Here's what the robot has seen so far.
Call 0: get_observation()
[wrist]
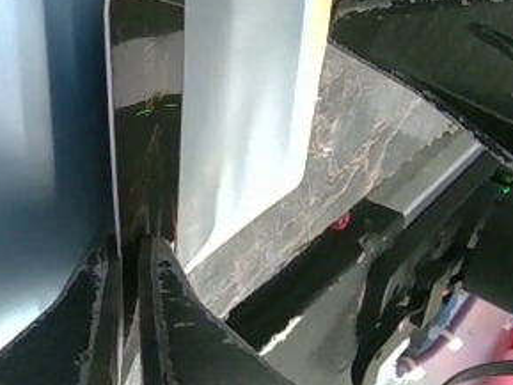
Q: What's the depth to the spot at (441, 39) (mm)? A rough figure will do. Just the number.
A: 189
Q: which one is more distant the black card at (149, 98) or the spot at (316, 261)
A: spot at (316, 261)
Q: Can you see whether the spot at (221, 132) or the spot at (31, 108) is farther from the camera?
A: spot at (221, 132)
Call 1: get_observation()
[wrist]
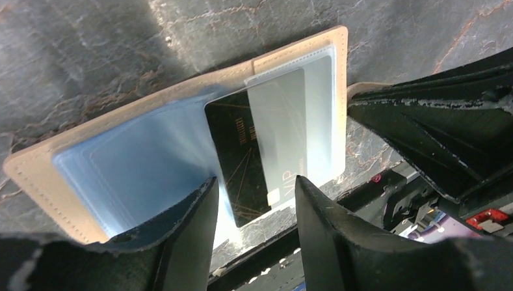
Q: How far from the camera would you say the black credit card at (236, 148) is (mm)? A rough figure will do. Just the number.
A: 142
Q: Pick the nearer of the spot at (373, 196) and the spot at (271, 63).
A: spot at (271, 63)
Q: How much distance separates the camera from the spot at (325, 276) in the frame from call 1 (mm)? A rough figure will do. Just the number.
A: 80
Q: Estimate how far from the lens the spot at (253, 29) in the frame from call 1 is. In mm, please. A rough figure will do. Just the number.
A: 127
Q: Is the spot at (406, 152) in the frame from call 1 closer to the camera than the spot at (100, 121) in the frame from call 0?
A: No.
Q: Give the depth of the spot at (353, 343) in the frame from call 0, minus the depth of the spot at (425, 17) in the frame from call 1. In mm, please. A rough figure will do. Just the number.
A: 162
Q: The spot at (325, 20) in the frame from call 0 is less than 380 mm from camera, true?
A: Yes.
